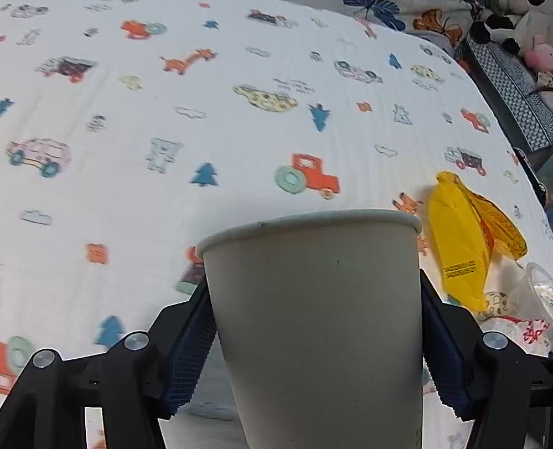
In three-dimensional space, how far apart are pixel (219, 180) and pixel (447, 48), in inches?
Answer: 41.5
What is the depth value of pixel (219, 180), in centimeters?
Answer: 20.9
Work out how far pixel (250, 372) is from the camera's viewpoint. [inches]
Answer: 3.3
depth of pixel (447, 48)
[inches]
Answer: 35.5
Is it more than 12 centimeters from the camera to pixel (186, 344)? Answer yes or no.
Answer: No.
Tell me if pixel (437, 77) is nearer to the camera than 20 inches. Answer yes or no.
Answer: Yes.
